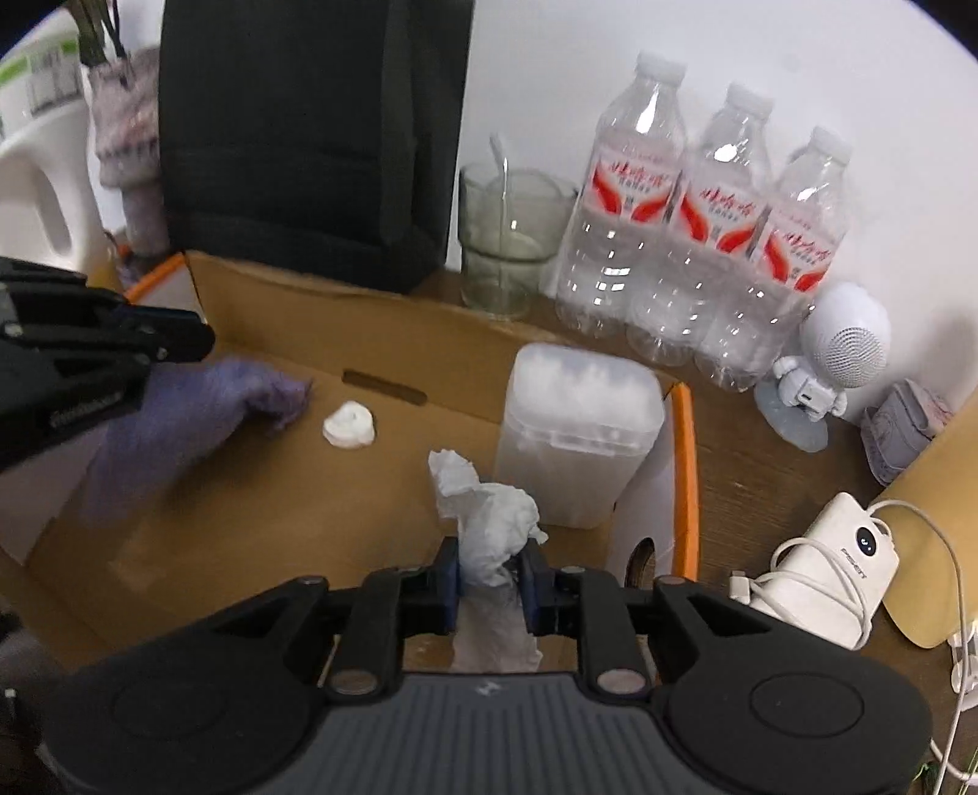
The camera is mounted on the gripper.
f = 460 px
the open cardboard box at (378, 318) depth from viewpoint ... 23.9 cm
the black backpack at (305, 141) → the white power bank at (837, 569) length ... 41.3 cm
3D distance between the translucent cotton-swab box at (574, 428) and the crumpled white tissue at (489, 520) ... 7.4 cm
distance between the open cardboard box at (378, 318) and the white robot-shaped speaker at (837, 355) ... 31.3 cm
